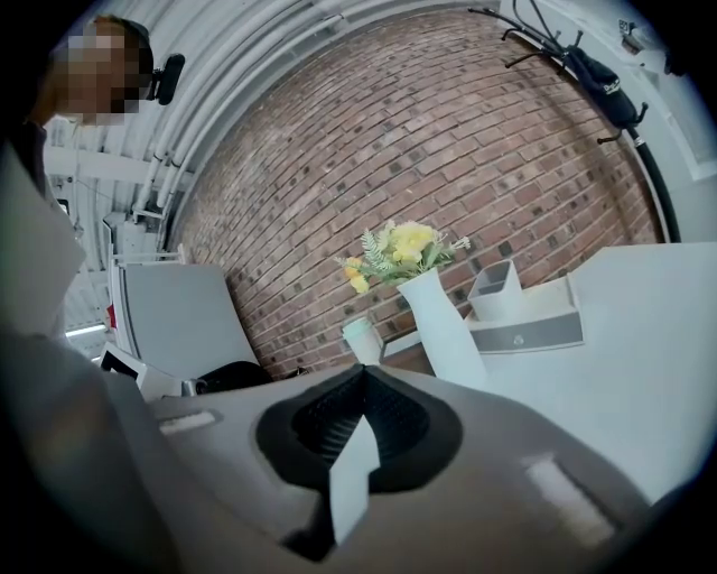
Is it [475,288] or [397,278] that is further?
[475,288]

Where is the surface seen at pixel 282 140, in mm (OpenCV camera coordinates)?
(-398, -733, 669)

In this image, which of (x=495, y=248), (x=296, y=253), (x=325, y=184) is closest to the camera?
(x=495, y=248)

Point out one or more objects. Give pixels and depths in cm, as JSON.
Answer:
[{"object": "flowers", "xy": [402, 249], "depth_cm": 28.9}]

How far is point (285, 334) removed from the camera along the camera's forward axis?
0.766 metres

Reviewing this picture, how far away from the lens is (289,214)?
68.7 centimetres

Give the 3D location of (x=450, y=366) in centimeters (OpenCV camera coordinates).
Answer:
(16.3, 14.9, 26.7)

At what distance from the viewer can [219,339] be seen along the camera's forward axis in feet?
2.090

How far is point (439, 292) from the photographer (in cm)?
27.8

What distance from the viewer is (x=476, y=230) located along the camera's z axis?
462 mm

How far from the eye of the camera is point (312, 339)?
2.338 ft

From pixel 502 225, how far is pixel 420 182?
0.303m

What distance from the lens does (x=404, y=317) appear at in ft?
1.868

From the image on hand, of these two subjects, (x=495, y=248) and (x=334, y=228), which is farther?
(x=334, y=228)

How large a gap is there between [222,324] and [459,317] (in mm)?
961

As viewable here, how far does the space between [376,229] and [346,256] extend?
14.7 cm

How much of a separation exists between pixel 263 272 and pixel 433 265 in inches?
30.61

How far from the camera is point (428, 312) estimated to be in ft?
0.912
